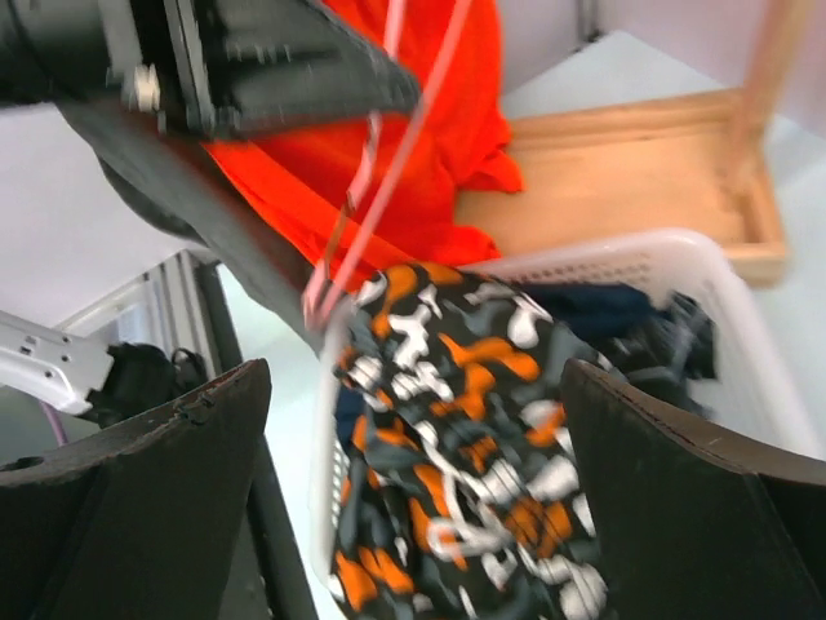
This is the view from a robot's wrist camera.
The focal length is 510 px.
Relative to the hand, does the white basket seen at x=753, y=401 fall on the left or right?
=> right
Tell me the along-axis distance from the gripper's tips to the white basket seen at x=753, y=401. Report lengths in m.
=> 0.094
